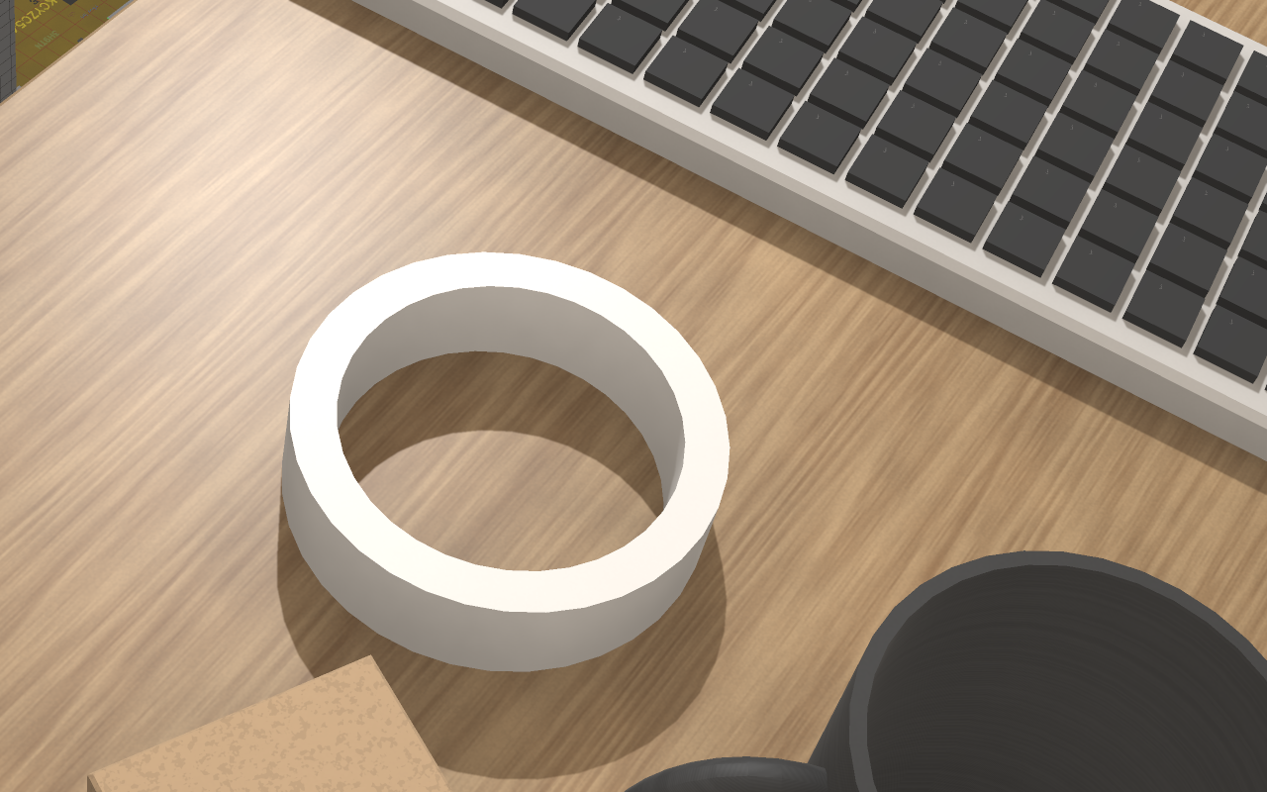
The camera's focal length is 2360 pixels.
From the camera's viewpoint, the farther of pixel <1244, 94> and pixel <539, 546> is pixel <1244, 94>.
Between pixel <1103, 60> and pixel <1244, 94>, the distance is 4.0 centimetres.
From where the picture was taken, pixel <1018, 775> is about 47.3 centimetres away.
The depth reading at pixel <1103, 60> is 62.7 centimetres.
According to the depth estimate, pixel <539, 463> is 53.4 centimetres from the camera.
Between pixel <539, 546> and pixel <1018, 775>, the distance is 11.7 centimetres.
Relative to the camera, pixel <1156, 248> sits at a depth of 58.9 centimetres.
